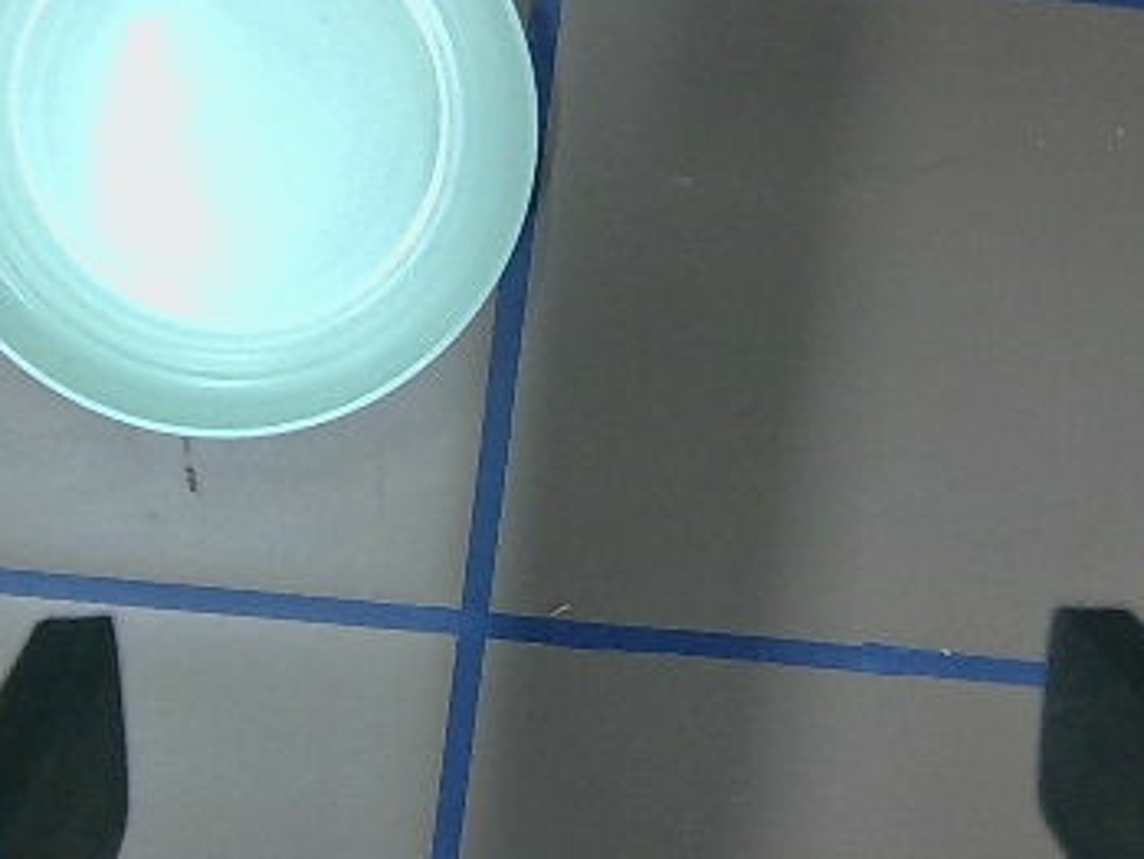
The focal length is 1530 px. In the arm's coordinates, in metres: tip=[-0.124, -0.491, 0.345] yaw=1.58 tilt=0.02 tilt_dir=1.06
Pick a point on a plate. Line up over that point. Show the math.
Plate: at (211, 113)
Where the gripper would land: (507, 177)
Offset right in the image ~ -0.092 m
Offset up in the image ~ 0.020 m
Image right, in the arm's axes = (cos(yaw), sin(yaw)) = (cos(1.58), sin(1.58)) = (-0.009, 1.000)
Image up, in the arm's axes = (-sin(yaw), cos(yaw)) = (-1.000, -0.009)
Move = offset right * image right + offset up * image up = -0.092 * (-0.009, 1.000) + 0.020 * (-1.000, -0.009) = (-0.019, -0.092) m
Target = tip + move = (-0.124, -0.491) + (-0.019, -0.092) = (-0.143, -0.583) m
Distance to move = sqrt((-0.019)**2 + (-0.092)**2) = 0.094 m
Lined up to begin with (within 0.02 m)? 0.094 >= 0.02, so no
